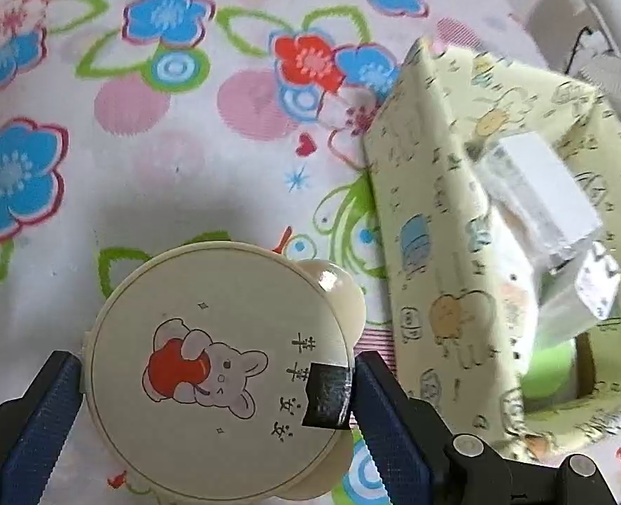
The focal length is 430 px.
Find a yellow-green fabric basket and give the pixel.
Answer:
(451, 216)

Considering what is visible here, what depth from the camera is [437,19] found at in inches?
14.45

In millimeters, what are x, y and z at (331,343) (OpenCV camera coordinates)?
(6, 24, 115)

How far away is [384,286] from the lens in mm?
250

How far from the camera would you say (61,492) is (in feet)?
0.552

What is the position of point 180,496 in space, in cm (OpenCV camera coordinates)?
(-3.2, 6.7, 10.0)

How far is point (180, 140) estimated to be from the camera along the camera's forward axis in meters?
0.257

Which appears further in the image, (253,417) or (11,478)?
(253,417)

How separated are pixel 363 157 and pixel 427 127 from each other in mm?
94

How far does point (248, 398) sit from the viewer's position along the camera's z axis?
0.108 meters

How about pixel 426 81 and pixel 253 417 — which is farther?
pixel 426 81

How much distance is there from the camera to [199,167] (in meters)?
0.252

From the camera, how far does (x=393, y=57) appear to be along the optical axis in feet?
1.075

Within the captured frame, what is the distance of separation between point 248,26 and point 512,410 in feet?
1.035

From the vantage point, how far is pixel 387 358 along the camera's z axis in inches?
9.20

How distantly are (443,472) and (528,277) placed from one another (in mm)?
188

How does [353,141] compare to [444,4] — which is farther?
[444,4]

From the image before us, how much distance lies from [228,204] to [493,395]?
0.576ft

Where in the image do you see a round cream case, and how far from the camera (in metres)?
(220, 377), 0.107 metres
